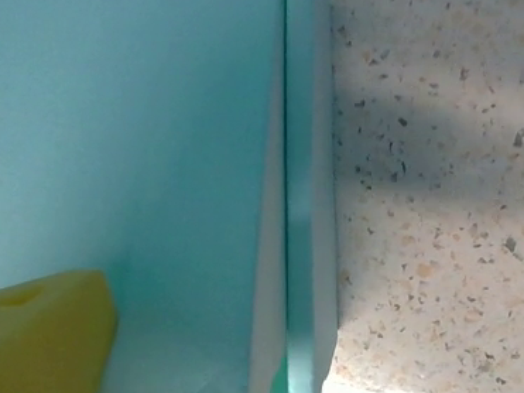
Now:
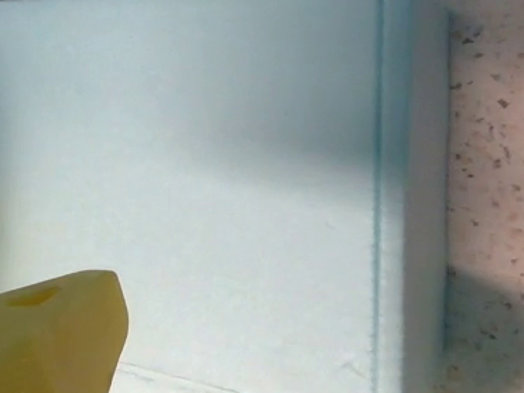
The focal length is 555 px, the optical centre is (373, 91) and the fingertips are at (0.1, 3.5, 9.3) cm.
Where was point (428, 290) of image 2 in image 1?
[328, 294]
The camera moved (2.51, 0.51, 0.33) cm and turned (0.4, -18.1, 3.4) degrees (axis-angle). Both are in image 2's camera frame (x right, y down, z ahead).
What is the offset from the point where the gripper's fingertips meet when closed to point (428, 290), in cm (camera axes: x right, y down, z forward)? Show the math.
Same point in image 1: (328, 294)
Lens distortion: small
Corrected for the turn = (328, 294) rotated by (-0.4, 18.1, -3.4) degrees = (519, 301)
Disparity in x = 519 - 428 = 91 px
Pixels from centre = 519 - 373 = 146 px
Depth = (focal length * move right - pixels from centre * move ahead) / disparity = (555 * 2.51 - 146 * 0.33) / 91 = (1393.05 - 48.18) / 91 = 1344.87 / 91 = 14.8 cm
Right of the camera = (x - centre x) * depth / focal length = (428 - 373) * 14.8 / 555 = 1.5 cm
Down from the camera = (y - centre y) * depth / focal length = (290 - 91) * 14.8 / 555 = 5.3 cm
From the fingertips = (right, down, depth) - fingertips = (1.5, 5.3, 14.8) - (0.1, 3.5, 9.3) = (1.4, 1.8, 5.5) cm
Between the fingers? no
